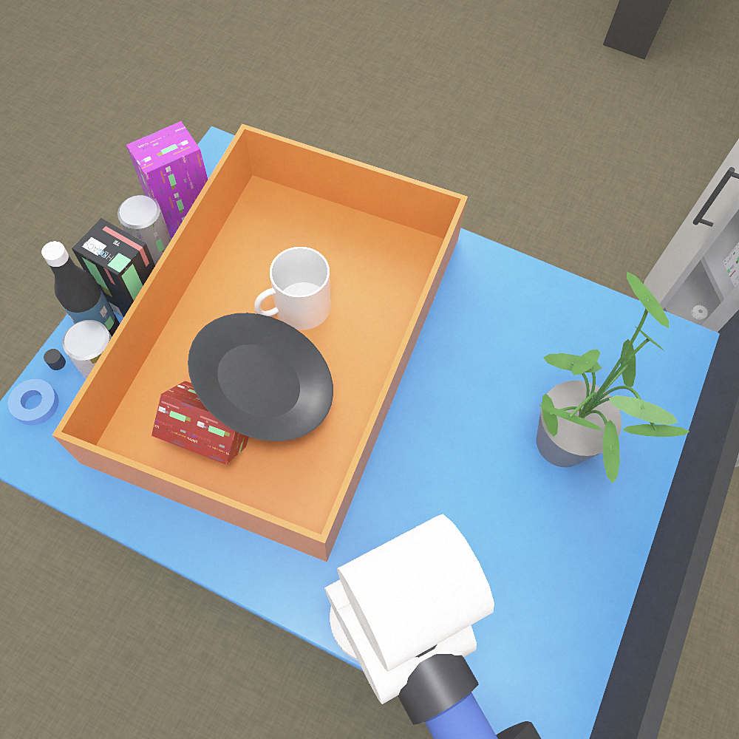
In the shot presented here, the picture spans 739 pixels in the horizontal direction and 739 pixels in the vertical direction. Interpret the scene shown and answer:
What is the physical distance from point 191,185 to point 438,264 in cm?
42.7

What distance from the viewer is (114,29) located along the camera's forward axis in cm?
240.5

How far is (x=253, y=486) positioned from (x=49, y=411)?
0.334 metres

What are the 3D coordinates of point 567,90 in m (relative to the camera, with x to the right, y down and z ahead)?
(0.614, -0.867, 2.346)

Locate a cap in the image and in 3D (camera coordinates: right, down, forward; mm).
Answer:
(54, 359), at (-492, -16, 1177)

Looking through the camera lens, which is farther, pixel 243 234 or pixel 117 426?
pixel 243 234

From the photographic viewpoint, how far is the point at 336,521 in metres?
1.015

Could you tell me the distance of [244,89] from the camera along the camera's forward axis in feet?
7.584

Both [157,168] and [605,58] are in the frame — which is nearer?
[157,168]

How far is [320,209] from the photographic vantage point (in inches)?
52.85

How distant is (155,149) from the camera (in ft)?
3.857

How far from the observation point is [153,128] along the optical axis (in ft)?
7.331

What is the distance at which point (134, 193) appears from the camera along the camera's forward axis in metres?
2.130

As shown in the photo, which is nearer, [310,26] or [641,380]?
[641,380]

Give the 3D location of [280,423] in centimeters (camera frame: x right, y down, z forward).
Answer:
(-12.9, 7.9, 109.3)

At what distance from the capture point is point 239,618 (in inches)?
64.78

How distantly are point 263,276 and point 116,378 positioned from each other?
0.302m

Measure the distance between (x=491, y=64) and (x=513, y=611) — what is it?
6.130 ft
